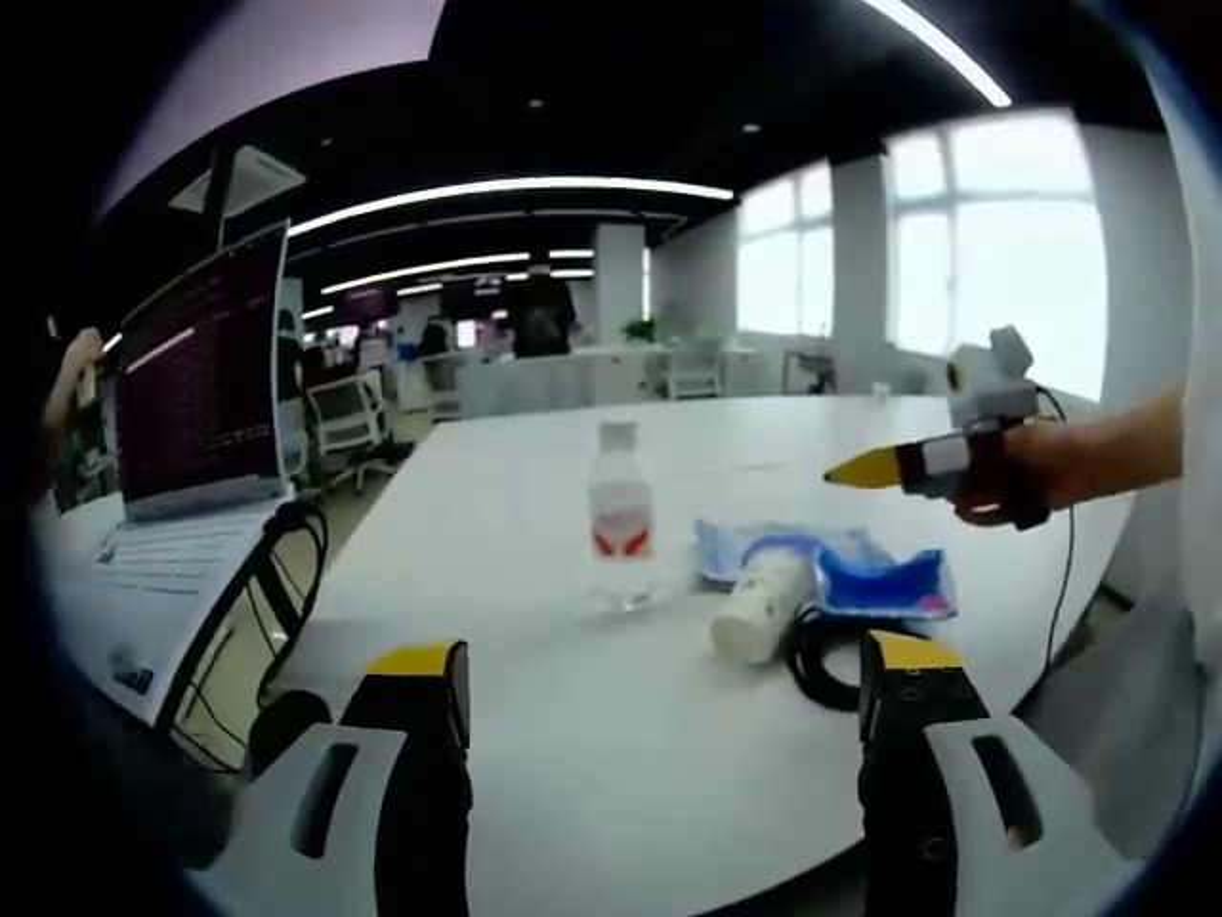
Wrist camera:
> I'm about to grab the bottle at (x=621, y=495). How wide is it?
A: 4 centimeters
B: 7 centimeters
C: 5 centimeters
C
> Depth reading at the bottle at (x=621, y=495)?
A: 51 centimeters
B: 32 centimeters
B
